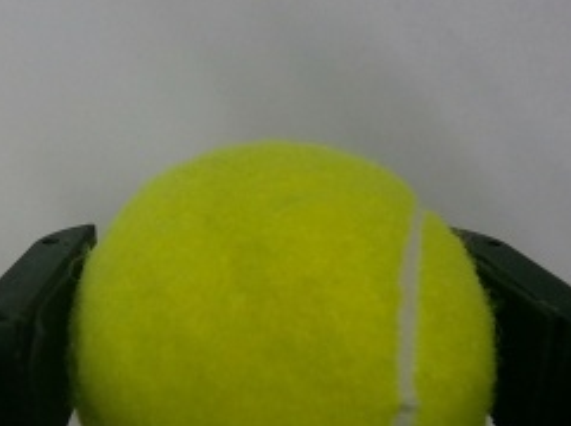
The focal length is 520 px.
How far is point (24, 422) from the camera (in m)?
0.069
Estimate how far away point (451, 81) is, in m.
0.159
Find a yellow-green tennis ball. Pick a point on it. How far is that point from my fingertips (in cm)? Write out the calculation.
Where the fingertips would meet: at (262, 259), depth ≈ 11.2 cm
Yellow-green tennis ball: at (283, 346), depth ≈ 6.0 cm
Forward = object depth − fingertip depth = 6.0 − 11.2 = -5.2 cm
Right of the fingertips ≈ -0.2 cm
Down from the fingertips ≈ 0.7 cm
Total distance = √(forward² + right² + down²) = √((-5.2)² + (-0.2)² + 0.7²) = 5.3 cm
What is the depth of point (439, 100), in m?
0.158
